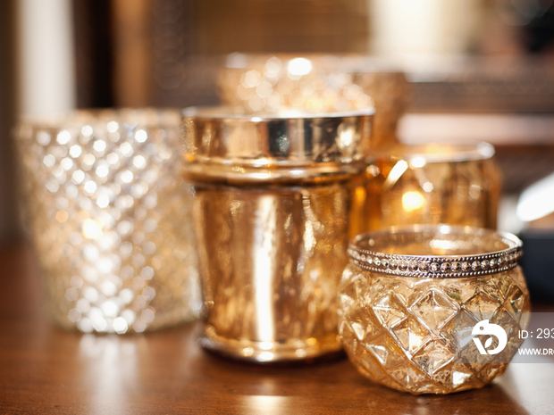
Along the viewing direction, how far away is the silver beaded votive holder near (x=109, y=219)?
About 41.2 cm
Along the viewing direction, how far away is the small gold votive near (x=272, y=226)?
About 36.6 cm
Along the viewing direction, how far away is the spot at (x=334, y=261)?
About 37.9 cm
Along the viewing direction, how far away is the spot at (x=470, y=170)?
About 41.5 cm
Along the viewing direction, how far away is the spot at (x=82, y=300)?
About 42.4 cm
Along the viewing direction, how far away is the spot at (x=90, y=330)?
About 42.5 cm
